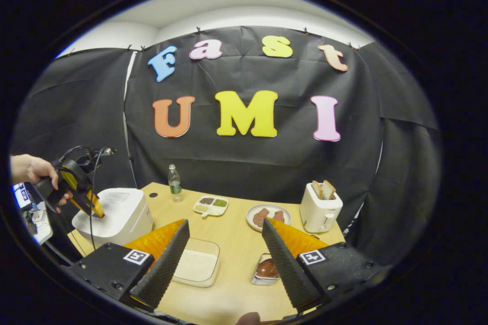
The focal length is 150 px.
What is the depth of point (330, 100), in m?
0.612
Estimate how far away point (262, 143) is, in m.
0.821
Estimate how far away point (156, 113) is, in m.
0.943
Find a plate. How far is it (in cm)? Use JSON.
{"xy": [273, 208], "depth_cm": 67.1}
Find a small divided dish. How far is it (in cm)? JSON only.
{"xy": [209, 204], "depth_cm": 73.8}
